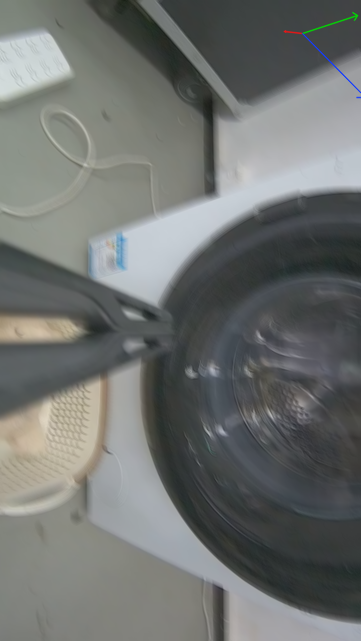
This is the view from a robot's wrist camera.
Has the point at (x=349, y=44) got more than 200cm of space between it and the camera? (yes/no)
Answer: No
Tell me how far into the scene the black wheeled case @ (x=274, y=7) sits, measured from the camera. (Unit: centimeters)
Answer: 77.1
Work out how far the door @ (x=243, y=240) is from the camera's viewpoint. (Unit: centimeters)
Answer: 43.2
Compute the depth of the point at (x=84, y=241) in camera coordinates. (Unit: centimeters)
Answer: 72.1
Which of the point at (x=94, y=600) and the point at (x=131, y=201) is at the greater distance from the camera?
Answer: point at (x=131, y=201)
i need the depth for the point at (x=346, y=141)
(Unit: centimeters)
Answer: 91.3
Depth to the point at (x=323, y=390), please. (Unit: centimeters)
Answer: 41.5
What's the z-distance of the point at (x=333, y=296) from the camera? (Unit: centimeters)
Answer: 40.7
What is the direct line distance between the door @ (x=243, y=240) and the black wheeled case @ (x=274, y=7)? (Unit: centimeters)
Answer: 77.0
